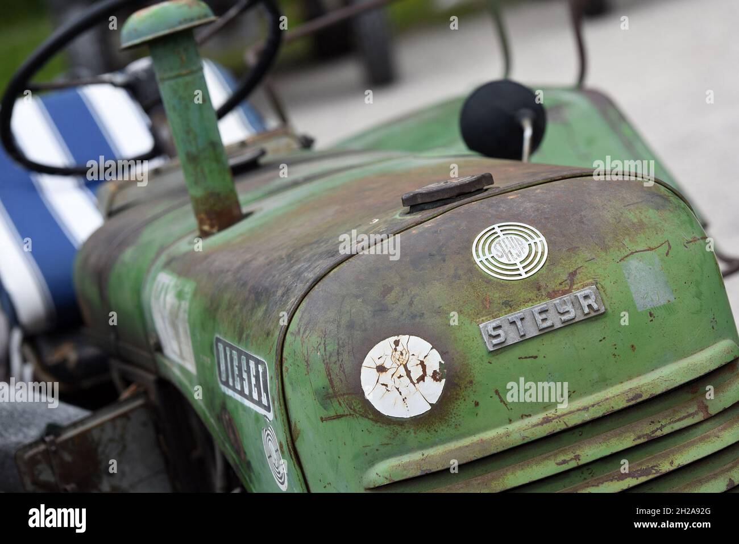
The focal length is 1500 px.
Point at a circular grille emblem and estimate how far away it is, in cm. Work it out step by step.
Position in the image: (510, 250)
Opposite edges: (472, 250), (547, 250)
Span in the image = 547 - 472 = 75 px
Physical span: about 9.2 cm
Depth = focal length * physical span / span in the image = 1500 * 9.2 / 75 = 184.0 cm
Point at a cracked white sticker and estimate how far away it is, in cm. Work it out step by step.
Position in the image: (403, 376)
Opposite edges: (364, 390), (443, 361)
Span in the image = sqrt((443 - 364)^2 + (390 - 361)^2) = 84 px
Physical span: about 10.0 cm
Depth = focal length * physical span / span in the image = 1500 * 10.0 / 84 = 178.6 cm
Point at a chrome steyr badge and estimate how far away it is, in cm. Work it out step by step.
Position in the image: (542, 318)
Opposite edges: (482, 339), (601, 298)
Span in the image = sqrt((601 - 482)^2 + (339 - 298)^2) = 126 px
Physical span: about 14.9 cm
Depth = focal length * physical span / span in the image = 1500 * 14.9 / 126 = 177.4 cm
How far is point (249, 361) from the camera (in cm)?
197.0
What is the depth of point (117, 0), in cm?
264.0
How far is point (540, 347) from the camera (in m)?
1.79
